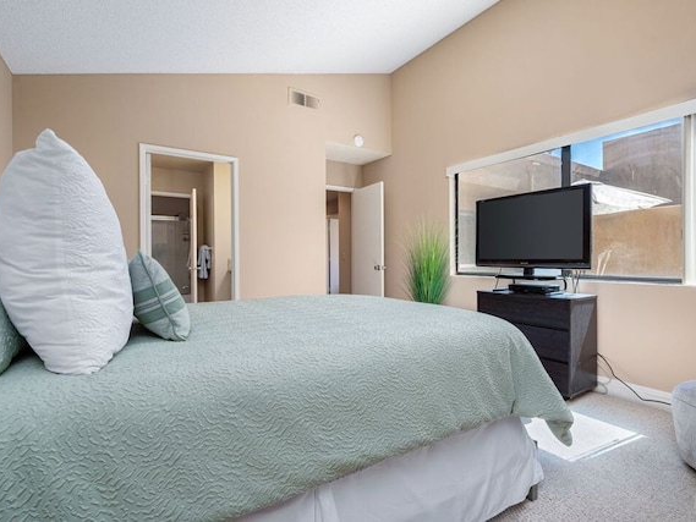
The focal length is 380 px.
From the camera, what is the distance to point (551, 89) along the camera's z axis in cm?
318

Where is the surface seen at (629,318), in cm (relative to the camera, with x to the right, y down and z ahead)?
(202, 41, 265)

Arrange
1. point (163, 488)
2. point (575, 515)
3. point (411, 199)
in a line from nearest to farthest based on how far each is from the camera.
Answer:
point (163, 488) → point (575, 515) → point (411, 199)

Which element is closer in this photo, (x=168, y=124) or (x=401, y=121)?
(x=168, y=124)

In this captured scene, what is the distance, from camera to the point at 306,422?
945 mm

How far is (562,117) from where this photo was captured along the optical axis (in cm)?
310

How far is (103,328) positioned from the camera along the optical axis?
96 cm

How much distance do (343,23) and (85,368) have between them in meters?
3.57

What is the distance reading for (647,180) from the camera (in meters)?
2.69

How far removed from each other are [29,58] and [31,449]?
3437mm

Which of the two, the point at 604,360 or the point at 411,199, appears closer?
the point at 604,360

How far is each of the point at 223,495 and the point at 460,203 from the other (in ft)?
12.6

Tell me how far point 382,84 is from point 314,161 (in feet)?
4.94

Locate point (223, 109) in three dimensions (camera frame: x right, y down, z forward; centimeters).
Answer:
(-128, -157, 403)

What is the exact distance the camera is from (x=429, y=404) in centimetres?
116

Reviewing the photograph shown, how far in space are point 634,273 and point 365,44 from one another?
11.0 feet

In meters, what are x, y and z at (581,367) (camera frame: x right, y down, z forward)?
(1.69, 0.77, 2.68)

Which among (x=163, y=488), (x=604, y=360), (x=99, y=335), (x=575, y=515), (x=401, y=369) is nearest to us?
(x=163, y=488)

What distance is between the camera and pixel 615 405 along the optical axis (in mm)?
2523

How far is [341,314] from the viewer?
166 cm

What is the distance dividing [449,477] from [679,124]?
2781mm

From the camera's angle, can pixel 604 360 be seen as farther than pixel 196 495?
Yes

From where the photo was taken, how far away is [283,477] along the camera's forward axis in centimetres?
90
